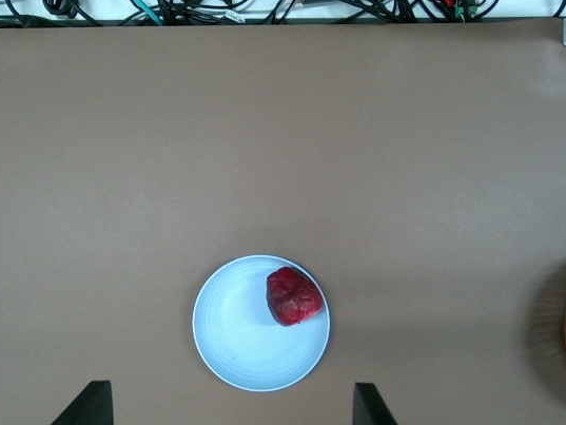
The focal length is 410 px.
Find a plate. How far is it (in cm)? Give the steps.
Location: (256, 353)
Edges: (193, 323), (329, 323)
Size in pixels = 329 - 193 = 136 px
Real size ~ 20.1 cm
Depth = focal length * real size / size in pixels = 410 * 20.1 / 136 = 60.6 cm
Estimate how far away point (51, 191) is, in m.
0.623
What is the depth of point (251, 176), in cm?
61.8
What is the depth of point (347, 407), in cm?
61.9
